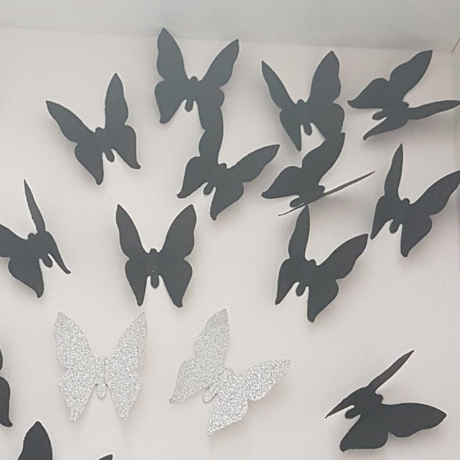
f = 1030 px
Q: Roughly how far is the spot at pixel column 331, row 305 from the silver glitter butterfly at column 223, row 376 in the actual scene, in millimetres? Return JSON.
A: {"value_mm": 35}
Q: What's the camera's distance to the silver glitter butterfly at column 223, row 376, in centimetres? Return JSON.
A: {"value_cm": 27.1}
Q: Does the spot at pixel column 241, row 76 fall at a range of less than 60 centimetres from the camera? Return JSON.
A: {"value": true}
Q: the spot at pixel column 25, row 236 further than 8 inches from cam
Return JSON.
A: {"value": true}
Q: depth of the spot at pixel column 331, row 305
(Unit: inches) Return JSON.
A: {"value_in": 10.9}
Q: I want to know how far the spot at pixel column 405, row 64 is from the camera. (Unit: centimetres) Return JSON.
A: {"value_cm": 28.5}
